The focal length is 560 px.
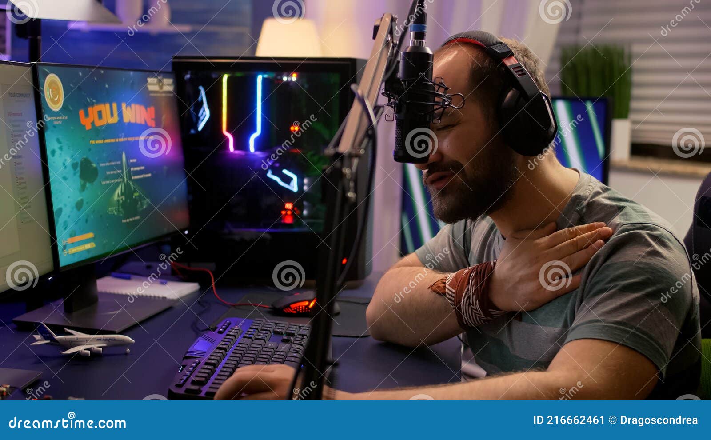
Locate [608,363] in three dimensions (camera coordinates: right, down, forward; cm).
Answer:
(37, 21, 82)

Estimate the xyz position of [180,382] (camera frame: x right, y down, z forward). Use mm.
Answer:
(-280, 260, 902)

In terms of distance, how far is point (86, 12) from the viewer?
147cm

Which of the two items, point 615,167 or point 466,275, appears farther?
point 615,167

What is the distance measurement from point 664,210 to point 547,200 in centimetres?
142

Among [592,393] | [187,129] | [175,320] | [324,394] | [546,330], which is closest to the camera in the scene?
[324,394]

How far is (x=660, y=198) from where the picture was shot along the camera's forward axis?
2.21 metres

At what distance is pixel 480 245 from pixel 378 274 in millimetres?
541

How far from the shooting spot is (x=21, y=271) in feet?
3.46

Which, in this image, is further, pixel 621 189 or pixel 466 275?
pixel 621 189

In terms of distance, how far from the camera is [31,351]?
1.07 m

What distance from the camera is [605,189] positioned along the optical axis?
1043 millimetres

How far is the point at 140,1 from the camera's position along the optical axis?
2102 millimetres

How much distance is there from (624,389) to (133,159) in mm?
1137

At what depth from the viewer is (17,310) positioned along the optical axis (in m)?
1.30

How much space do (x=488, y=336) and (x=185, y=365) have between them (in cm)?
58

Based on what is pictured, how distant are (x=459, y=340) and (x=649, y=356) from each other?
46cm

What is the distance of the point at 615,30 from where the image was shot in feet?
7.57

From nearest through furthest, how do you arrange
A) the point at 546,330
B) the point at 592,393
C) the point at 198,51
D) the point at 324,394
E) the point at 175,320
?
the point at 324,394, the point at 592,393, the point at 546,330, the point at 175,320, the point at 198,51

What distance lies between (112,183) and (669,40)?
213 centimetres

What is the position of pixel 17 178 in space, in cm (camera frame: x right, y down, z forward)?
(-63, -8, 106)

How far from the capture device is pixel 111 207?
1.29 metres

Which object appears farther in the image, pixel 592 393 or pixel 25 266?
pixel 25 266
